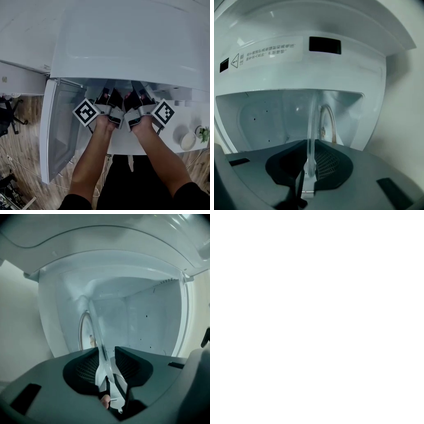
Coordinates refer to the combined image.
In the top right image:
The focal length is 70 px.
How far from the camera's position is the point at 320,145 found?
8.5cm

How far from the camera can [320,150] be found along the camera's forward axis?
8.4 cm

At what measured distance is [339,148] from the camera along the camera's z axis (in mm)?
71

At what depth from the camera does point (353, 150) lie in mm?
66

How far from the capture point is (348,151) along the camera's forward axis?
0.064 meters

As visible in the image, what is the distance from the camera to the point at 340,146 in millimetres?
79

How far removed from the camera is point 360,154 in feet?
0.178
